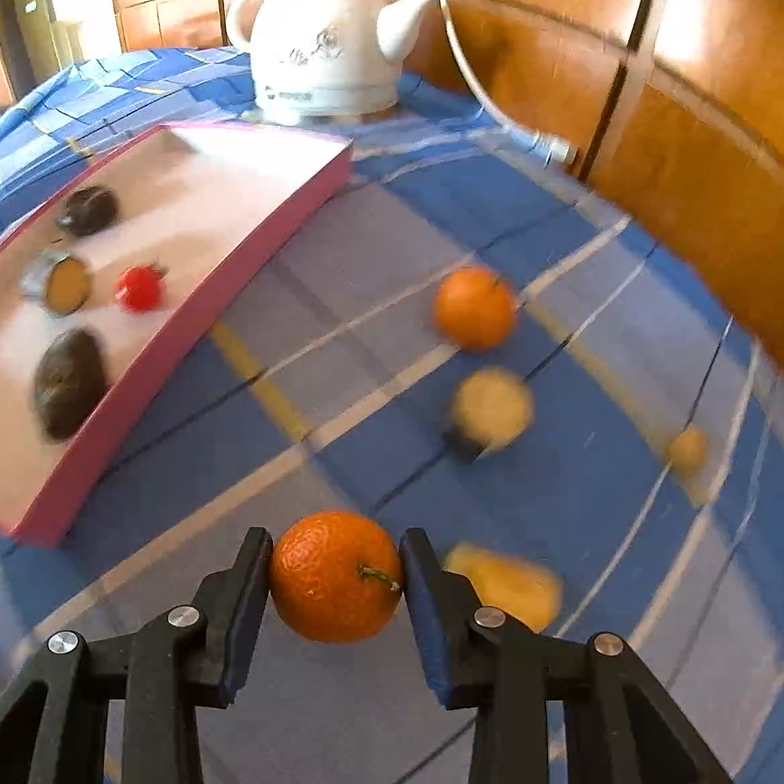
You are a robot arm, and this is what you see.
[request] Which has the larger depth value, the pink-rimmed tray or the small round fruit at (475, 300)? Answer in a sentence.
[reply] Between the pink-rimmed tray and the small round fruit at (475, 300), the one lying at greater depth is the pink-rimmed tray.
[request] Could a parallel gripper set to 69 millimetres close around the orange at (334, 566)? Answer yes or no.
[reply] Yes.
